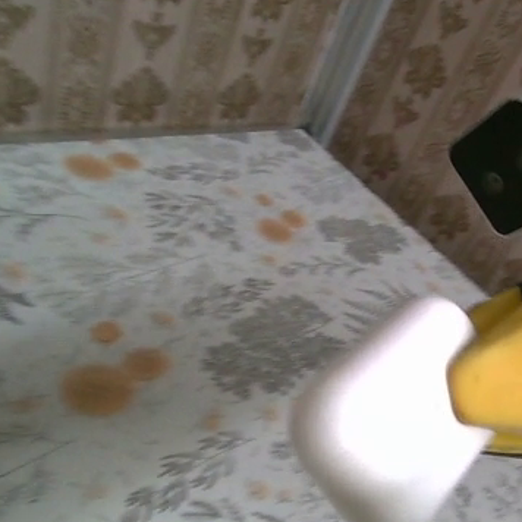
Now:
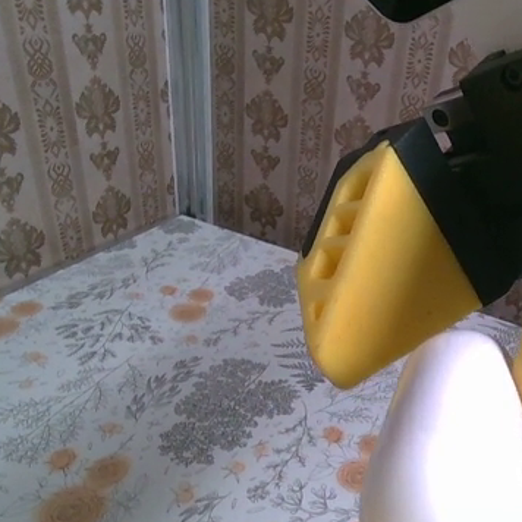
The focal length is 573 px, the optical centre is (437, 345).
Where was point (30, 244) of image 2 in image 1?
[151, 97]
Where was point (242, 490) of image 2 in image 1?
[267, 441]
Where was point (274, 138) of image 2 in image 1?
[423, 95]
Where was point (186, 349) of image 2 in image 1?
[261, 269]
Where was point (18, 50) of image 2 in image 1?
out of view
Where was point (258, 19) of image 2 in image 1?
out of view
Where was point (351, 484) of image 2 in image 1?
hidden
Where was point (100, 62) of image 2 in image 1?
out of view
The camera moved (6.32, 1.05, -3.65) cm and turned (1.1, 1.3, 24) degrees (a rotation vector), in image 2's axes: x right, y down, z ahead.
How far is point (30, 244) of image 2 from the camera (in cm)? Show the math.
Same point in image 1: (151, 97)
Lens distortion: too large to triangulate
Depth: about 67.1 cm
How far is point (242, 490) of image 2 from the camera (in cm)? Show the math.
Same point in image 1: (267, 441)
Lens distortion: small
With the camera's turn undone = (267, 441) rotated by (-1.1, -1.3, -24) degrees = (309, 517)
Disparity in x = 309 - 242 = 67 px
Pixels from centre = 309 - 437 = -128 px
Depth = (focal length * move right - pixels from centre * move ahead) / disparity = (573 * 6.32 - (-128) * (-3.65)) / 67 = (3621.36 - 467.2) / 67 = 3154.16 / 67 = 47.1 cm
